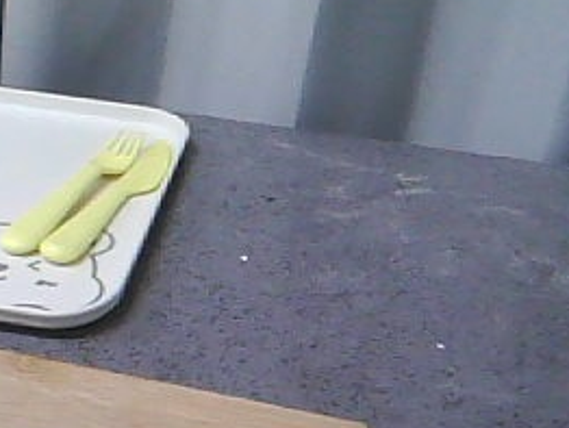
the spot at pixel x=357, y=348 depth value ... 20.2 inches
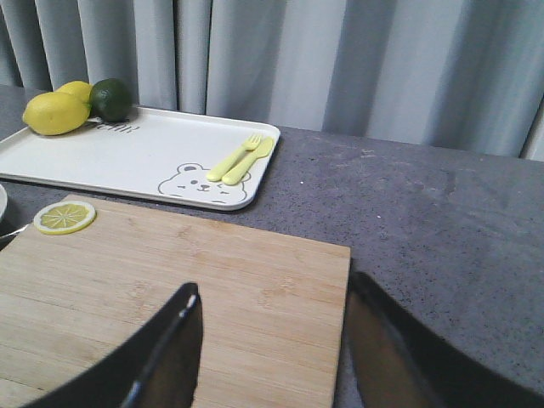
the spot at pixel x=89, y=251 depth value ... 15.9 inches
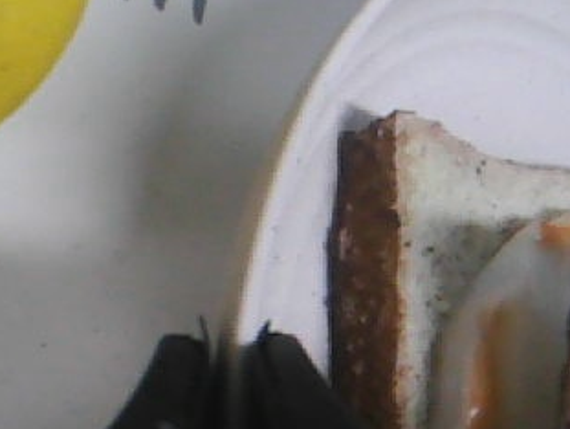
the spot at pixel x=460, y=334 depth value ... 6.3 inches
